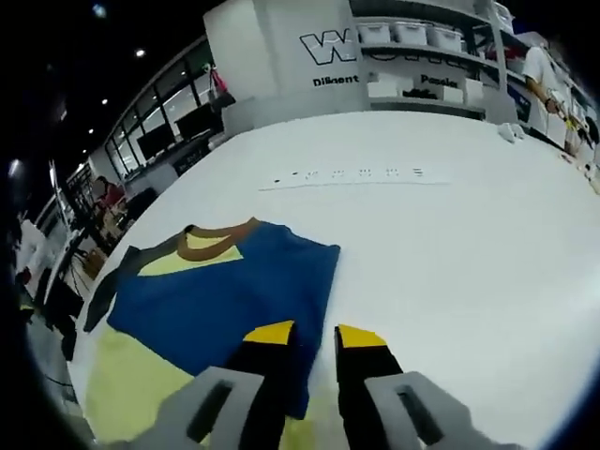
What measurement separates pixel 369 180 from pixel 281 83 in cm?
236.0

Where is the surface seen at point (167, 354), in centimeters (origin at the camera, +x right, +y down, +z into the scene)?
(-13.6, 11.3, 12.4)

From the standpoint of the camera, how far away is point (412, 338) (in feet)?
0.370

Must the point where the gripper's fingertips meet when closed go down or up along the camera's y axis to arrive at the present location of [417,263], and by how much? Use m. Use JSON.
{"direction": "up", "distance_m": 0.030}

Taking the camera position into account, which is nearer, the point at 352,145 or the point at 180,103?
the point at 352,145

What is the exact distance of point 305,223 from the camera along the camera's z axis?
22.9 centimetres

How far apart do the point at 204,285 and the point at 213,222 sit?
0.129 meters

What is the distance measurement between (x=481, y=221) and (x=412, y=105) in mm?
2249

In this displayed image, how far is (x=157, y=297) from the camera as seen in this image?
0.574ft

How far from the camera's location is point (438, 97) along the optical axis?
1335 mm

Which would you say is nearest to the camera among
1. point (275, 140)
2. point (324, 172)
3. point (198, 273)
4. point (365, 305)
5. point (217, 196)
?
point (365, 305)

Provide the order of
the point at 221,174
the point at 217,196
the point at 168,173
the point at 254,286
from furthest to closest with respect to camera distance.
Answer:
the point at 168,173
the point at 221,174
the point at 217,196
the point at 254,286

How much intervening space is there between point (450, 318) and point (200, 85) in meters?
3.972

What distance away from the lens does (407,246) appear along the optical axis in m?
0.173

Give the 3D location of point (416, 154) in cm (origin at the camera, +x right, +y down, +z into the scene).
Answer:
(19.8, -15.1, 31.0)

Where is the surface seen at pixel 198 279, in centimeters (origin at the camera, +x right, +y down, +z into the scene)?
(-12.3, 4.9, 18.8)

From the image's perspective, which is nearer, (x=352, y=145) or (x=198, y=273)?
(x=198, y=273)

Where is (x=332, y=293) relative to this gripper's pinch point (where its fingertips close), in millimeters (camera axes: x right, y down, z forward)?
(6, -7, 29)

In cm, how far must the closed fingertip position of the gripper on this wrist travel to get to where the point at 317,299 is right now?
2.2

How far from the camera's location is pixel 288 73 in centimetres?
178.6

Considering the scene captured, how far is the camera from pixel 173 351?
0.127 metres

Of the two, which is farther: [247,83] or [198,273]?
[247,83]

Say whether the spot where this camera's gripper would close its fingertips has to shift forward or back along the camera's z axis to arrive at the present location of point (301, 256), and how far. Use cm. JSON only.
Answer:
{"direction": "forward", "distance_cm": 5.6}

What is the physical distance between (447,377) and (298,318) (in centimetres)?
12.1

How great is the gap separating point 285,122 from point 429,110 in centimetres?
191.3

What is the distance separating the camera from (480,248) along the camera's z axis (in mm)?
145

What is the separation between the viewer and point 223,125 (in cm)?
189.6
